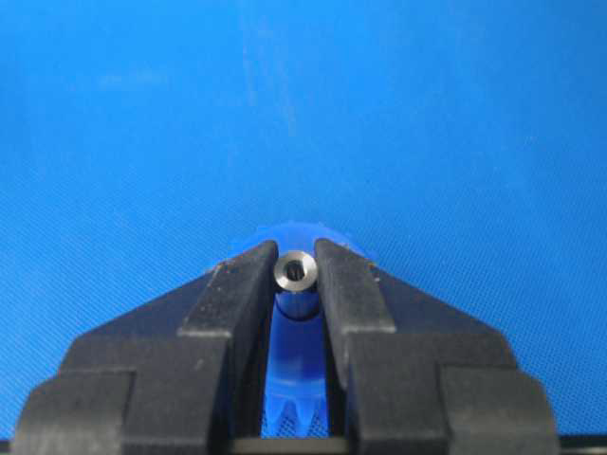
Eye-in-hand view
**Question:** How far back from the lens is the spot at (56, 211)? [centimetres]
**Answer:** approximately 22.5 centimetres

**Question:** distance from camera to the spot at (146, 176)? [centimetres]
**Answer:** approximately 23.3 centimetres

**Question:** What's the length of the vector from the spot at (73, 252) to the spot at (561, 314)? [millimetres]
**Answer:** approximately 174 millimetres

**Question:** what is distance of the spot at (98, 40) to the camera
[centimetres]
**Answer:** approximately 26.2 centimetres

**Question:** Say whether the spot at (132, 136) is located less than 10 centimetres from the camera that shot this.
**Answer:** no

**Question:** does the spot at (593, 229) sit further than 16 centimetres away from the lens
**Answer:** yes

